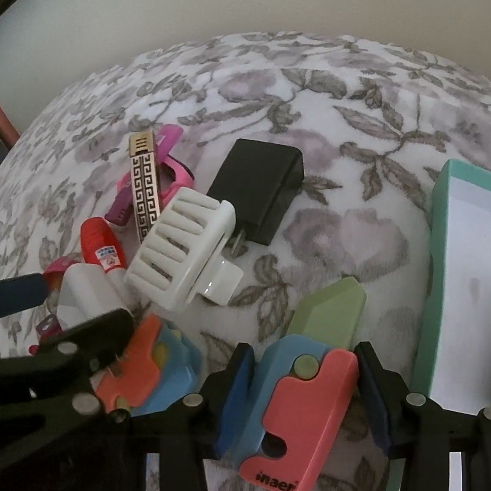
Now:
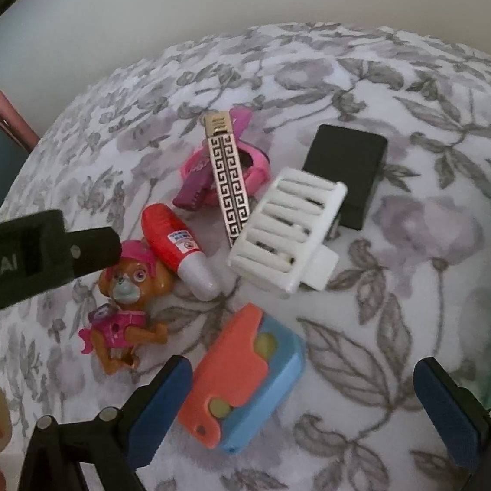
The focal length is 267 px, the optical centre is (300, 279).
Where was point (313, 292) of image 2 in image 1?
[216, 307]
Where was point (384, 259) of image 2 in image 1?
[289, 276]
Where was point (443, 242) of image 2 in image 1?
[358, 258]
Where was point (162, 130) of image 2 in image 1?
[113, 142]
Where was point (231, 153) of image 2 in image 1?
[149, 171]
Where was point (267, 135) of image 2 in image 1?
[199, 150]
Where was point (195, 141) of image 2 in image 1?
hidden
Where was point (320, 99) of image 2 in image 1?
[256, 111]
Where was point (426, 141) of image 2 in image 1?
[356, 151]
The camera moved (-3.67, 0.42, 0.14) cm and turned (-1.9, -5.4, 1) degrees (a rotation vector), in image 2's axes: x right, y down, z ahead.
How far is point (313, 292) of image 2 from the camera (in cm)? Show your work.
In image 1: (216, 307)
Lens distortion: small
With the camera's turn undone = (216, 307) rotated by (1.9, 5.4, -1) degrees = (244, 299)
Disparity in x = 244 − 313 = -69 px
Pixels from centre = 244 − 300 = -56 px
Depth = (focal length × move right − pixels from centre × move ahead) / disparity = (267 × (-3.67) − (-56) × 0.14) / (-69) = (-979.89 − (-7.84)) / (-69) = -972.05 / (-69) = 14.1 cm
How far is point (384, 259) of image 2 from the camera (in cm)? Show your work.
In image 1: (289, 276)
Lens distortion: small
With the camera's turn undone = (289, 276) rotated by (1.9, 5.4, -1) degrees = (314, 267)
Disparity in x = 314 − 384 = -70 px
Pixels from centre = 314 − 300 = 14 px
Depth = (focal length × move right − pixels from centre × move ahead) / disparity = (267 × (-3.67) − 14 × 0.14) / (-70) = (-979.89 − 1.96) / (-70) = -981.85 / (-70) = 14.0 cm
